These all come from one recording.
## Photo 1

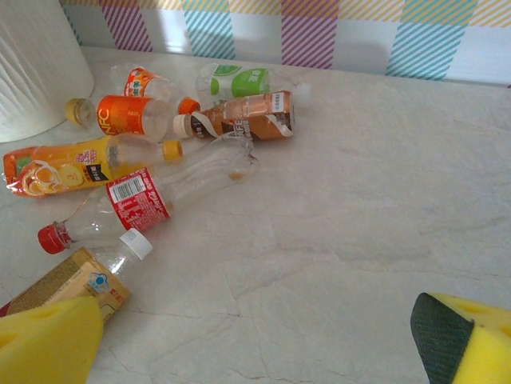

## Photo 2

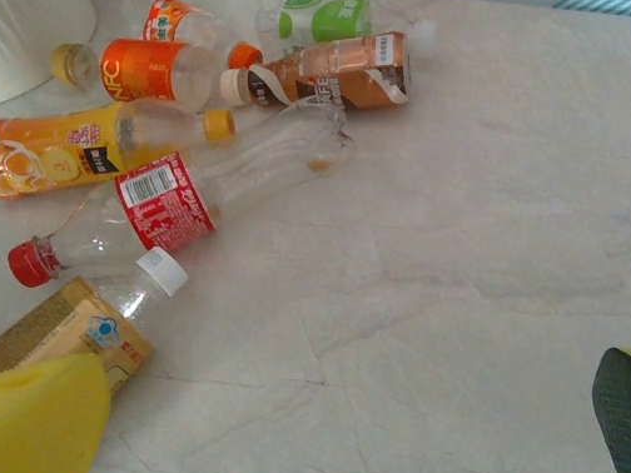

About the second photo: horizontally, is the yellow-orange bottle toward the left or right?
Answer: left
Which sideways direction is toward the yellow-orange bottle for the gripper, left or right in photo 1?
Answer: left
